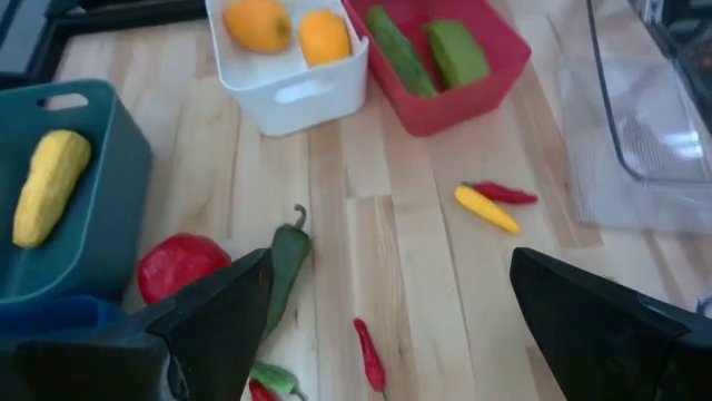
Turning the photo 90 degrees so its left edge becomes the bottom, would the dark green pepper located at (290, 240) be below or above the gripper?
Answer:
below
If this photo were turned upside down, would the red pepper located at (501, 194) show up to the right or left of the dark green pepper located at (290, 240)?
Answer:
left
